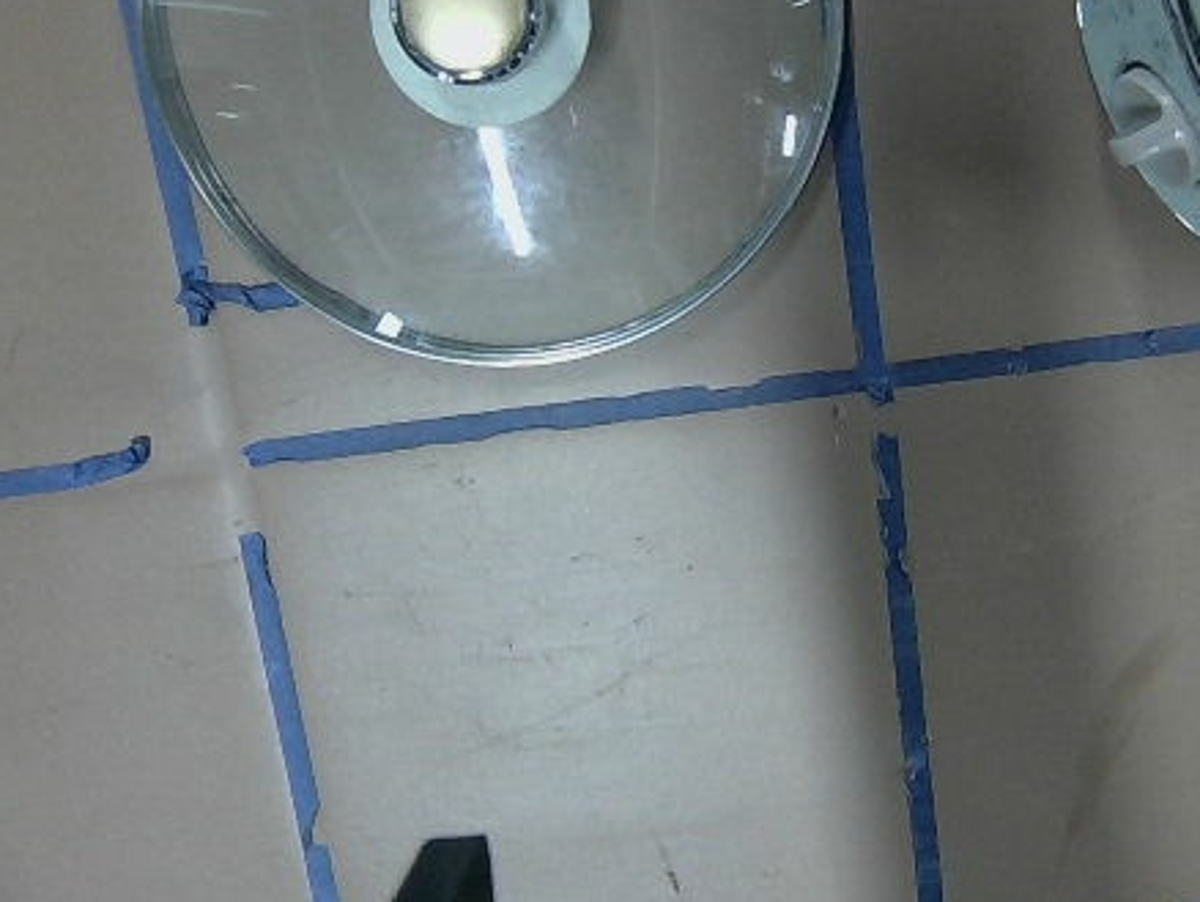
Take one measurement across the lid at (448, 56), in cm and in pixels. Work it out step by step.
Real size ≈ 23.8 cm
Edges: (146, 56), (842, 56)
Size in pixels = 842 − 146 = 696 px
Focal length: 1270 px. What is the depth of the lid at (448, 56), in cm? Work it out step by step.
Depth = focal length × real size ÷ size in pixels = 1270 × 23.8 ÷ 696 = 43.4 cm
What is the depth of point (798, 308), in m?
0.46
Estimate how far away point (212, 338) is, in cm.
45.6
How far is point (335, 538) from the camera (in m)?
0.47
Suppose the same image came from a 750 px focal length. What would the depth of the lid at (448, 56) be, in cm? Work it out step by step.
Depth = focal length × real size ÷ size in pixels = 750 × 23.8 ÷ 696 = 25.6 cm
